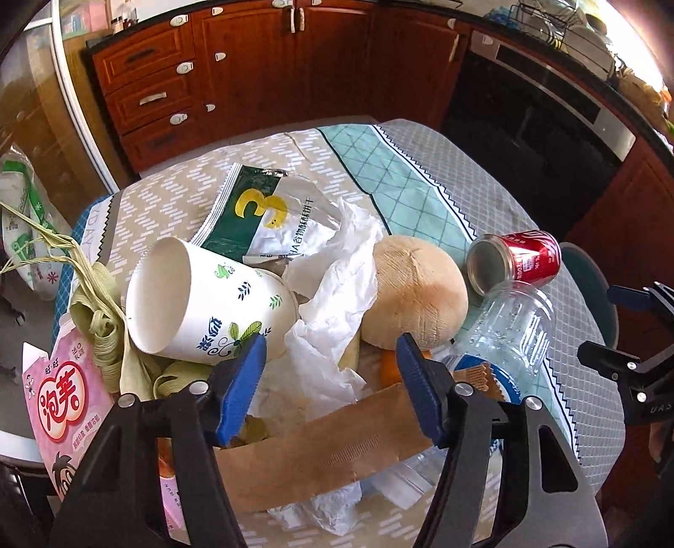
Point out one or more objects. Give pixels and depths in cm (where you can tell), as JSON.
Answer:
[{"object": "paper cup", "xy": [202, 304], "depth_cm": 8.9}, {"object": "brown paper strip", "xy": [312, 447], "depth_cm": 10.0}, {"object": "pink snack packet", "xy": [63, 401]}, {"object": "round bun", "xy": [415, 293], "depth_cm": 14.3}, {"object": "dark oven", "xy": [531, 114]}, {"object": "green snack wrapper", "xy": [270, 219], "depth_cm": 21.1}]

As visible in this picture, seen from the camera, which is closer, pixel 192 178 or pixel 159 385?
pixel 159 385

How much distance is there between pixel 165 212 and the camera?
0.745 ft

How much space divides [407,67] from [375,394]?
1.163 m

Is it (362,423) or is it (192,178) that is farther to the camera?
(192,178)

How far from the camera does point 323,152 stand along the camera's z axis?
0.912 feet

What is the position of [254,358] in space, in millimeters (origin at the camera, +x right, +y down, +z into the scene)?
(-30, 34, 98)

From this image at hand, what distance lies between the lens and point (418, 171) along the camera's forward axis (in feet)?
0.898

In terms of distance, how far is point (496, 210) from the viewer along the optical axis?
25.3 cm

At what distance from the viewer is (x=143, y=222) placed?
0.719 feet

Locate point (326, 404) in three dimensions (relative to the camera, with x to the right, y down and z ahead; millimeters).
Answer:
(-1, 60, 110)

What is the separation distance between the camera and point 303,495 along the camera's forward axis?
0.088 m

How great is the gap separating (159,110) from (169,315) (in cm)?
112.0

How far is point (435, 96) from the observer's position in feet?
2.431

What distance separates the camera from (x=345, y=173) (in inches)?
10.41

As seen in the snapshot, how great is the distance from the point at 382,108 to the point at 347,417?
1322 millimetres

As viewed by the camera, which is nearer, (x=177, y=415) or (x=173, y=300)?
(x=177, y=415)

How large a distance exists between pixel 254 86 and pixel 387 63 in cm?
59.7
